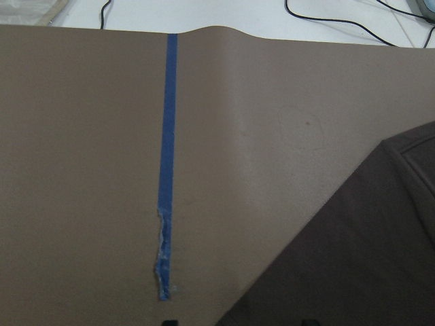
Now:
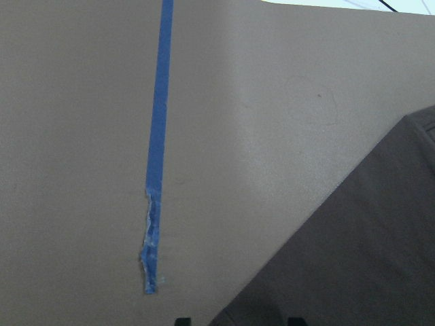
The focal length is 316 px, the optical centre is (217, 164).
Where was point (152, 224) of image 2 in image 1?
[164, 240]
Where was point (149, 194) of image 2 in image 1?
[161, 213]
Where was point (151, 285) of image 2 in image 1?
[165, 293]
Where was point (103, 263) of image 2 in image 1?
[123, 274]
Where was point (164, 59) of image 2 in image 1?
[170, 92]
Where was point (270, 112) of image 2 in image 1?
[265, 138]
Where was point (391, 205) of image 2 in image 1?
[371, 220]
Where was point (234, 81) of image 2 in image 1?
[232, 111]
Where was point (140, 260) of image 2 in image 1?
[155, 271]
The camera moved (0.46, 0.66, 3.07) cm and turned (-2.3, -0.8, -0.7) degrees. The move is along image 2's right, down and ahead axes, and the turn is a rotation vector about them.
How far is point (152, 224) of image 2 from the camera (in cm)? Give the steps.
Match in image 1: (164, 240)
Lens distortion: small
With the camera's turn undone = (164, 240) rotated by (2.3, 0.8, 0.7) degrees = (168, 226)
Parallax in x = 168 - 152 = 16 px
Pixels from centre = 168 - 217 = -49 px
Depth = (focal length · move right - pixels from centre · move ahead) / parallax = (316 · 0.46 - (-49) · 3.07) / 16 = (145.36 - (-150.43)) / 16 = 295.79 / 16 = 18.5 cm
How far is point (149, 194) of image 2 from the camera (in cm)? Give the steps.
Match in image 1: (161, 213)
Lens distortion: small
With the camera's turn undone = (161, 213) rotated by (2.3, 0.8, 0.7) degrees = (165, 199)
Parallax in x = 165 - 149 = 16 px
Pixels from centre = 165 - 217 = -52 px
Depth = (focal length · move right - pixels from centre · move ahead) / parallax = (316 · 0.46 - (-52) · 3.07) / 16 = (145.36 - (-159.64)) / 16 = 305 / 16 = 19.1 cm
